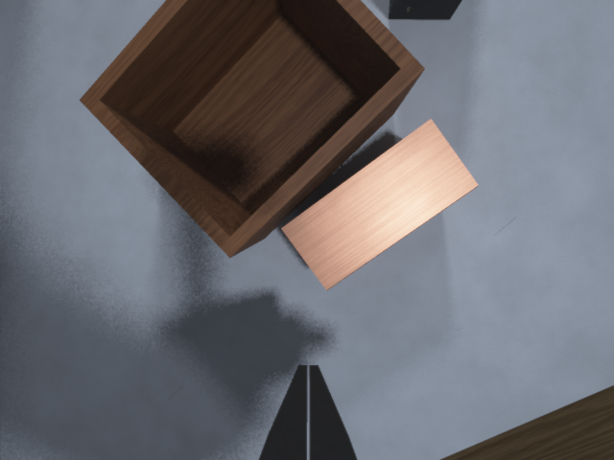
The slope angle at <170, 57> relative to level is 90 deg.
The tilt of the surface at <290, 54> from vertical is 90 deg.
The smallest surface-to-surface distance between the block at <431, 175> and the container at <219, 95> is 6 mm.
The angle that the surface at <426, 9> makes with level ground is 90 deg.
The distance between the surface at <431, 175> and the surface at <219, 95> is 154 mm.
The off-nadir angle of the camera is 7 deg.
